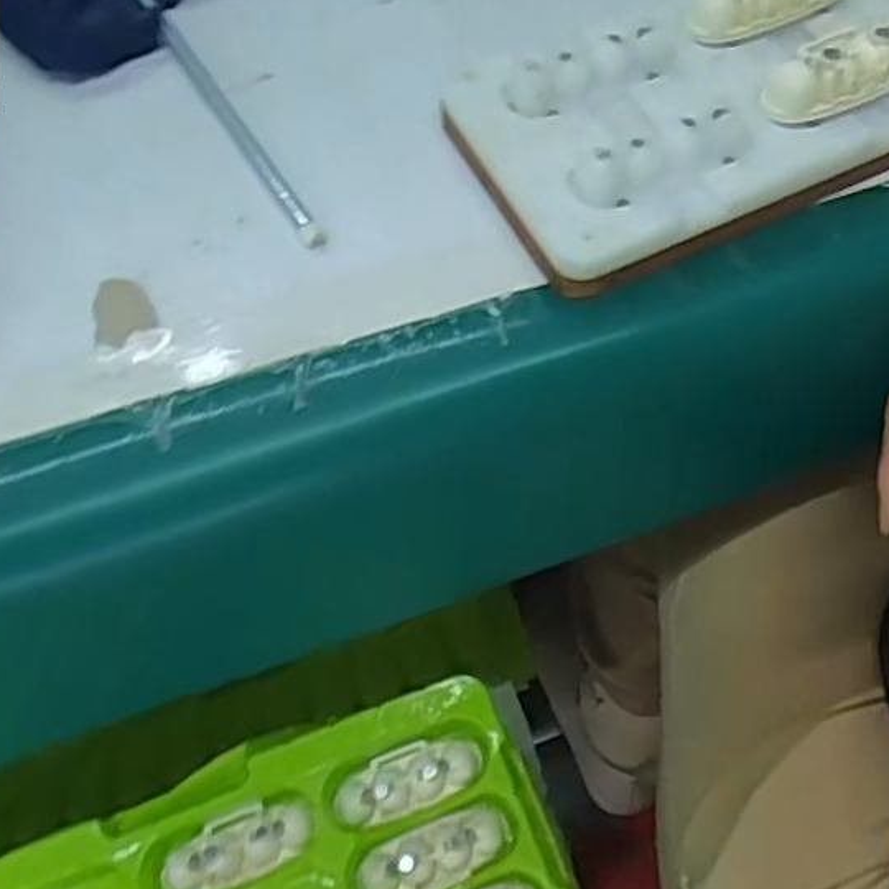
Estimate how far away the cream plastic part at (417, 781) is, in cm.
41.3
